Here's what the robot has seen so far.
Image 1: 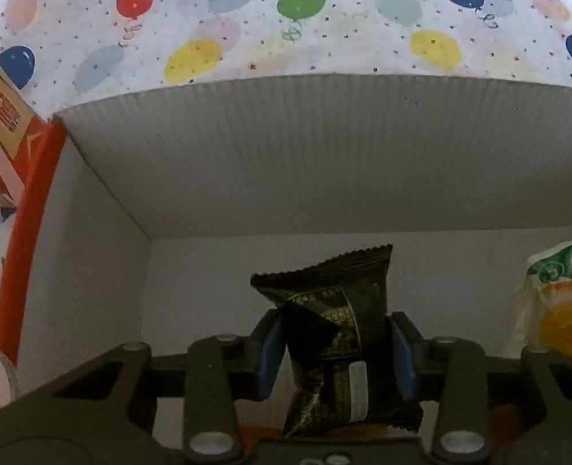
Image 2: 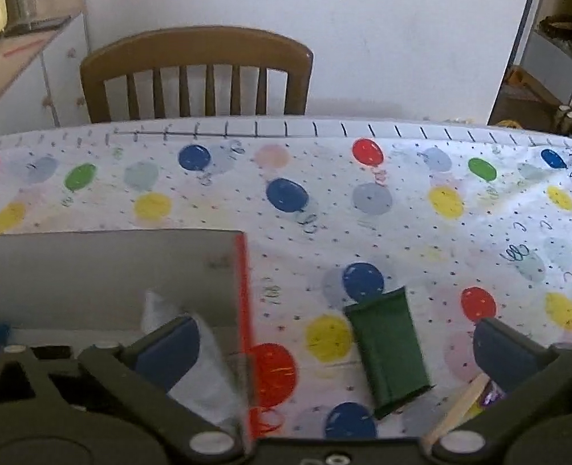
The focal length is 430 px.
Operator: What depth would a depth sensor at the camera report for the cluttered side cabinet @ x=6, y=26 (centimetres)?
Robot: 78.1 cm
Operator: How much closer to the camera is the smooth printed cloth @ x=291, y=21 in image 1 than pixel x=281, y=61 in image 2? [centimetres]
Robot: 43.7 cm
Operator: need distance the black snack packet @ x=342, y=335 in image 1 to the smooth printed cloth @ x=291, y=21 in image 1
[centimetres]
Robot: 25.2 cm
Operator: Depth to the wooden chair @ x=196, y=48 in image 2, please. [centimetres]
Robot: 72.7 cm
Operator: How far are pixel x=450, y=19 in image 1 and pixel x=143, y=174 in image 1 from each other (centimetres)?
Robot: 25.9 cm
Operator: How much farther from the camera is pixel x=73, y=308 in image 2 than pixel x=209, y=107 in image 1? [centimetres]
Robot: 15.4 cm
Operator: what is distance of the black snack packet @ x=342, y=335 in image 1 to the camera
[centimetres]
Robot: 13.2 cm
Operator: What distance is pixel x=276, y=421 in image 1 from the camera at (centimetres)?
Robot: 17.9 cm
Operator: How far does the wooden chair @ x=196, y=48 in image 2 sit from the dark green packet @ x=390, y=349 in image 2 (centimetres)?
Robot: 65.7 cm
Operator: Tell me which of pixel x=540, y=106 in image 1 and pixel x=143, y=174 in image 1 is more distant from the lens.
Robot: pixel x=143, y=174 in image 1
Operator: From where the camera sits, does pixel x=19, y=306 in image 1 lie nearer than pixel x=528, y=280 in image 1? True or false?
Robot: true
